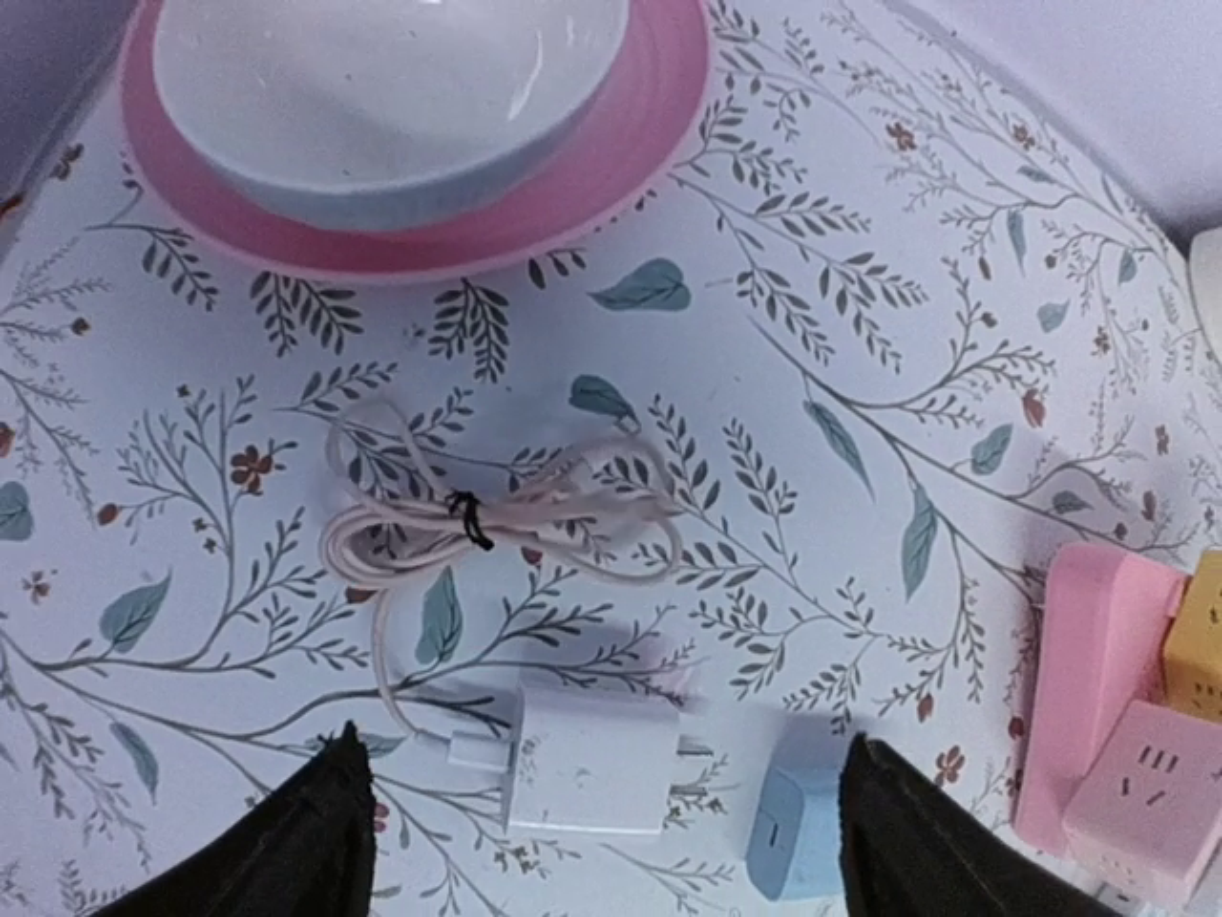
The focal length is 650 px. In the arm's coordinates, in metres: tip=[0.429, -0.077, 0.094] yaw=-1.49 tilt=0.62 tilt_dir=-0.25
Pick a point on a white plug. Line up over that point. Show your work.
White plug: at (592, 761)
Going straight down, the gripper lands at: (549, 689)
Offset right in the image ≈ 0.011 m
Offset up in the image ≈ -0.018 m
Image right, in the arm's axes = (cos(yaw), sin(yaw)) = (cos(-1.49), sin(-1.49)) = (0.081, -0.997)
Image up, in the arm's axes = (-sin(yaw), cos(yaw)) = (0.997, 0.081)
Move = offset right × image right + offset up × image up = 0.011 × (0.081, -0.997) + (-0.018) × (0.997, 0.081) = (-0.017, -0.012) m
Target = tip + move = (0.429, -0.077) + (-0.017, -0.012) = (0.412, -0.089) m
Distance to move = √((-0.017)² + (-0.012)²) = 0.021 m
Lined up before the move (within 0.02 m)? 0.021 ≥ 0.02, so no
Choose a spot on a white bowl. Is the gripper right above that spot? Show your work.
White bowl: at (401, 115)
Going straight down, the gripper lands at: (549, 689)
Offset right in the image ≈ -0.046 m
Offset up in the image ≈ 0.161 m
Image right, in the arm's axes = (cos(yaw), sin(yaw)) = (cos(-1.49), sin(-1.49)) = (0.081, -0.997)
Image up, in the arm's axes = (-sin(yaw), cos(yaw)) = (0.997, 0.081)
Move = offset right × image right + offset up × image up = -0.046 × (0.081, -0.997) + 0.161 × (0.997, 0.081) = (0.157, 0.059) m
Target = tip + move = (0.429, -0.077) + (0.157, 0.059) = (0.586, -0.018) m
Distance to move = √(0.157² + 0.059²) = 0.168 m
Lined up (within 0.02 m)? 0.168 ≥ 0.02, so no
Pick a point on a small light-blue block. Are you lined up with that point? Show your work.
Small light-blue block: at (799, 826)
Going straight down, the gripper lands at: (549, 689)
Offset right in the image ≈ 0.072 m
Offset up in the image ≈ -0.048 m
Image right, in the arm's axes = (cos(yaw), sin(yaw)) = (cos(-1.49), sin(-1.49)) = (0.081, -0.997)
Image up, in the arm's axes = (-sin(yaw), cos(yaw)) = (0.997, 0.081)
Move = offset right × image right + offset up × image up = 0.072 × (0.081, -0.997) + (-0.048) × (0.997, 0.081) = (-0.042, -0.076) m
Target = tip + move = (0.429, -0.077) + (-0.042, -0.076) = (0.387, -0.153) m
Distance to move = √((-0.042)² + (-0.076)²) = 0.087 m
Lined up (within 0.02 m)? 0.087 ≥ 0.02, so no
